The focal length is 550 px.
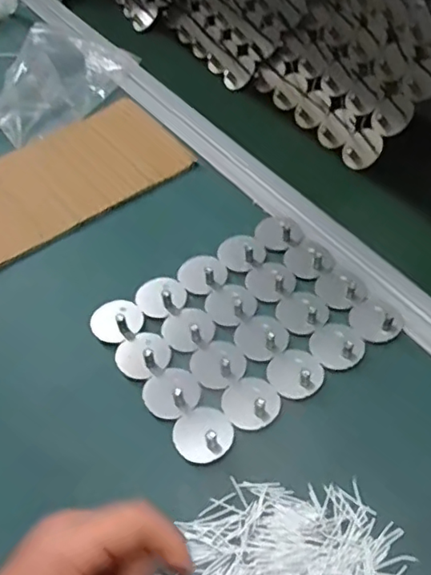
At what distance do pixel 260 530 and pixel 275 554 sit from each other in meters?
0.02

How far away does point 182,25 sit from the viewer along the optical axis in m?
0.84

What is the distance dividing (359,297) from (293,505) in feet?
0.65

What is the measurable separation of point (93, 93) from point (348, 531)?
24.15 inches

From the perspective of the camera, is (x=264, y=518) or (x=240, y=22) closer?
(x=264, y=518)

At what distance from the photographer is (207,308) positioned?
1.628ft

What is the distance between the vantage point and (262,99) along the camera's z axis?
72.5 centimetres

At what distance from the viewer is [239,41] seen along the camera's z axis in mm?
754

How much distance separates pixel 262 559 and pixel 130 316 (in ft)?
0.77

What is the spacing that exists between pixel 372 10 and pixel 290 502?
1.825ft

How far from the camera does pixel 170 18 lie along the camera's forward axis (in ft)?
2.78

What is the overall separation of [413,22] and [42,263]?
470 millimetres

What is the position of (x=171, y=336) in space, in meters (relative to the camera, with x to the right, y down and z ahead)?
(-0.037, 0.043, 0.477)

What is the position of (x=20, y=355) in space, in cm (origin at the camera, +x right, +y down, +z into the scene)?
(-19.2, 6.8, 54.9)

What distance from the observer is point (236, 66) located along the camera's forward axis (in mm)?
746

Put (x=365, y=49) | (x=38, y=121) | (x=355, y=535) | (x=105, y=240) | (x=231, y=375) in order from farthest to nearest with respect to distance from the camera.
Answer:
1. (x=38, y=121)
2. (x=365, y=49)
3. (x=105, y=240)
4. (x=231, y=375)
5. (x=355, y=535)

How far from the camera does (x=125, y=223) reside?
58.5 cm

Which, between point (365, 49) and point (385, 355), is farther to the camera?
point (365, 49)

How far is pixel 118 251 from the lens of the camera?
22.58 inches

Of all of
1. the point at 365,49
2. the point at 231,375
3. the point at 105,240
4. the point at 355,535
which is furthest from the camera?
the point at 365,49

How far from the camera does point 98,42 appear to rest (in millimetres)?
780

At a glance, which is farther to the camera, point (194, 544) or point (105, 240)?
point (105, 240)

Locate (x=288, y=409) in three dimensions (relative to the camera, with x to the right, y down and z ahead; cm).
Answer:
(5.8, 9.7, 42.7)
